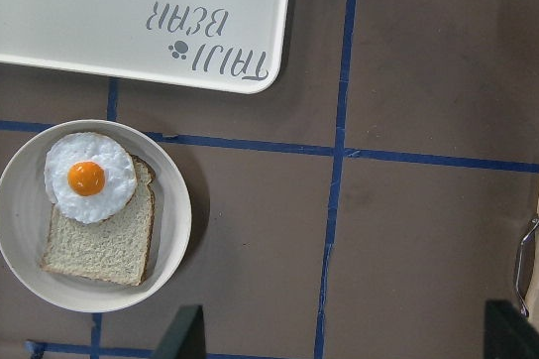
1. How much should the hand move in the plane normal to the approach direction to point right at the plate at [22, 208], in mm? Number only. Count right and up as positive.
(-308, -41)
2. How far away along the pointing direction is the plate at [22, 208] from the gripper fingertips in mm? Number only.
313
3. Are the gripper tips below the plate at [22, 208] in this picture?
yes
